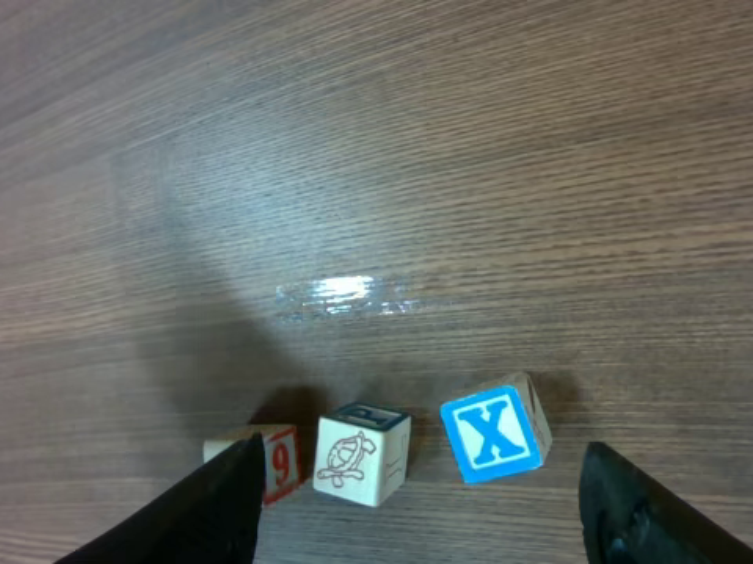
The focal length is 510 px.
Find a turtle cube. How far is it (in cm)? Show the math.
Pixel: (361, 451)
Endpoints: (318, 448), (406, 459)
Apparent size = sqrt((406 - 318)**2 + (459 - 448)**2) = 89 px
Real size ~ 3.7 cm
Distance from the camera = focal length * real size / apparent size = 510 * 3.7 / 89 = 21.2 cm
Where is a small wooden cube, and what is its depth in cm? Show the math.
Pixel: (494, 417)
Endpoints: (482, 386), (512, 473)
Apparent size = sqrt((512 - 482)**2 + (473 - 386)**2) = 92 px
Real size ~ 3.1 cm
Distance from the camera = focal length * real size / apparent size = 510 * 3.1 / 92 = 17.2 cm
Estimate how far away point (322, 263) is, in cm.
23.8
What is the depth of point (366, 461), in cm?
19.6
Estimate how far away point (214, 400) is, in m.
0.260
